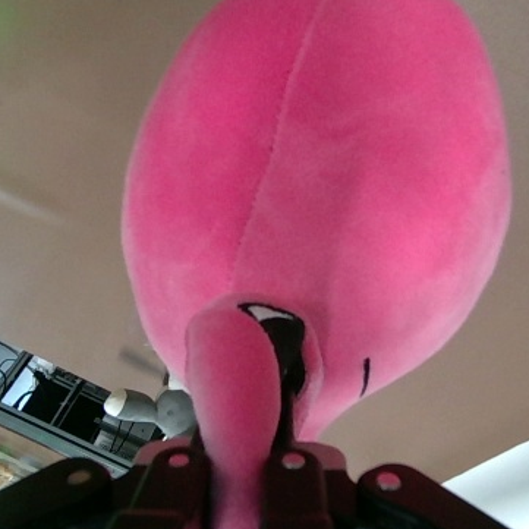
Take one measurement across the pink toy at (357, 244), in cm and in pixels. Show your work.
Actual size: about 12.6 cm
Endpoints: (137, 306), (508, 202)
Apparent size = sqrt((508 - 137)^2 + (306 - 202)^2) = 385 px
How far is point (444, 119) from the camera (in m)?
0.17
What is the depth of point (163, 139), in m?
0.18
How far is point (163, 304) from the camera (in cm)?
17.3
